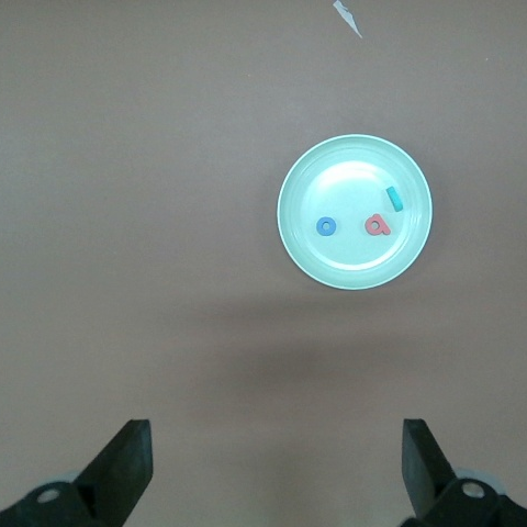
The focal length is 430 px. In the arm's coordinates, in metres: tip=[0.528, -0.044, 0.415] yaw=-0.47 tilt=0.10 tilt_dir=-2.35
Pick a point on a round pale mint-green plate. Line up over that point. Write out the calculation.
Round pale mint-green plate: at (351, 178)
Going straight down, the gripper lands at: (307, 258)
Error right in the image: about 0.060 m
Error up in the image: about 0.103 m
Image right, in the arm's axes = (cos(yaw), sin(yaw)) = (cos(-0.47), sin(-0.47)) = (0.892, -0.453)
Image up, in the arm's axes = (-sin(yaw), cos(yaw)) = (0.453, 0.892)
Move = error right * image right + error up * image up = 0.060 * (0.892, -0.453) + 0.103 * (0.453, 0.892) = (0.100, 0.065) m
Target = tip + move = (0.528, -0.044) + (0.100, 0.065) = (0.628, 0.021) m
Length of the move = sqrt(0.100^2 + 0.065^2) = 0.119 m
Lined up before the move (within 0.02 m)? 0.119 >= 0.02, so no
